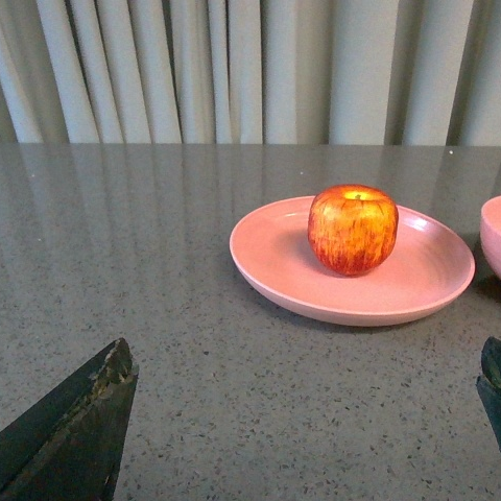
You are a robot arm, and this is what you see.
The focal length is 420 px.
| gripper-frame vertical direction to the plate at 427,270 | Down. |
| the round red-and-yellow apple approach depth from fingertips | 19.0 cm. |
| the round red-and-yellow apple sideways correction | Right by 5.6 cm. |
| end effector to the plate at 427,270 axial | 20.4 cm. |
